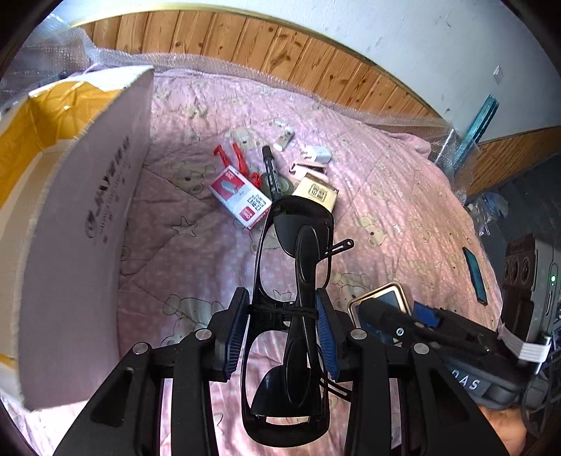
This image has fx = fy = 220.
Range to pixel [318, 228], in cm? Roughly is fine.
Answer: approximately 13 cm
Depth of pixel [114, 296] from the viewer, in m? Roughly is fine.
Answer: approximately 0.14 m
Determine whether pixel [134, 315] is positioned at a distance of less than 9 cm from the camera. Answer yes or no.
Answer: no
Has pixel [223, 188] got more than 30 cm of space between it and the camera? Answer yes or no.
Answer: no
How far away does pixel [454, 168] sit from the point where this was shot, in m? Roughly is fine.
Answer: approximately 0.80 m
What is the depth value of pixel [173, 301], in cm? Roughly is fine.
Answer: approximately 16 cm
